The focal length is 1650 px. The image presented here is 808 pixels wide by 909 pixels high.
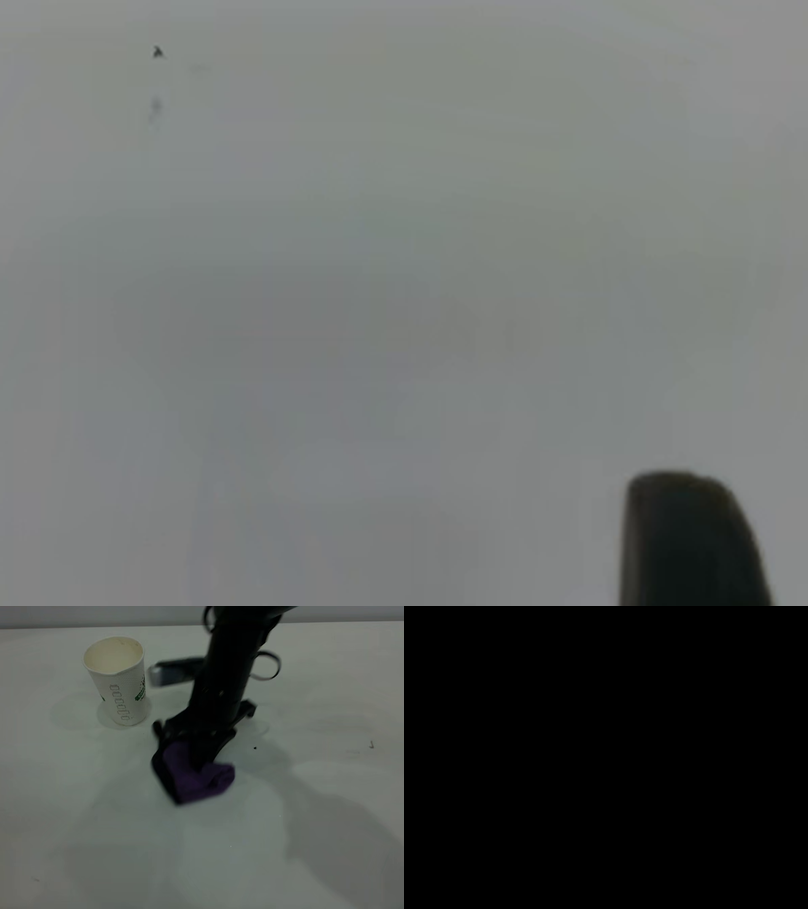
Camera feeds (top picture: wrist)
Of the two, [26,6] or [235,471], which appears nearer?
[235,471]

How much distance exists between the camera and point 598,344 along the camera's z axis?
50.8 cm

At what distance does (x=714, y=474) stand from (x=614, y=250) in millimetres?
77

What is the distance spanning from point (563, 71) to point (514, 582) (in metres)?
0.17

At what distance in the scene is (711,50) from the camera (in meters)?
0.55

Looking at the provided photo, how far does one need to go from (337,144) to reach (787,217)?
0.479 ft

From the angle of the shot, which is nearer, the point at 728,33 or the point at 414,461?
the point at 414,461

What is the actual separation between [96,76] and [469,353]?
0.515ft

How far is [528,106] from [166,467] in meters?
0.17

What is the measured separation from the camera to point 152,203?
20.80 inches

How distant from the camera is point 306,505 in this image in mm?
489

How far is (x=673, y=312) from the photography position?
51.2cm

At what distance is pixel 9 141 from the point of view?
0.54 metres

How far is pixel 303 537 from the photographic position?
1.594ft

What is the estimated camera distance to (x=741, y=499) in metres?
0.49

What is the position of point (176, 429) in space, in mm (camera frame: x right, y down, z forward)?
(-68, 38, 499)

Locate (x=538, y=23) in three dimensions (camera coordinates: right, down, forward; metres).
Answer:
(0.046, -0.094, 0.553)

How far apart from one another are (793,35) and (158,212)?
8.59 inches

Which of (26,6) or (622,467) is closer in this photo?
(622,467)

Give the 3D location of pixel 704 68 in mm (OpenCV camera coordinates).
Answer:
(99, -78, 545)

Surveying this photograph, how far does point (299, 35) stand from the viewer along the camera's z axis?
0.55 metres
